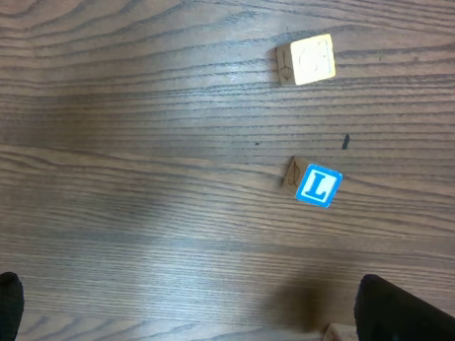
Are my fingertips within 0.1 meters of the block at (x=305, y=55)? No.
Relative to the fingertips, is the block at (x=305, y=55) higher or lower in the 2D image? Higher.
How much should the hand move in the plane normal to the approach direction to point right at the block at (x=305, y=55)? Right by 0.085 meters, up by 0.051 meters.
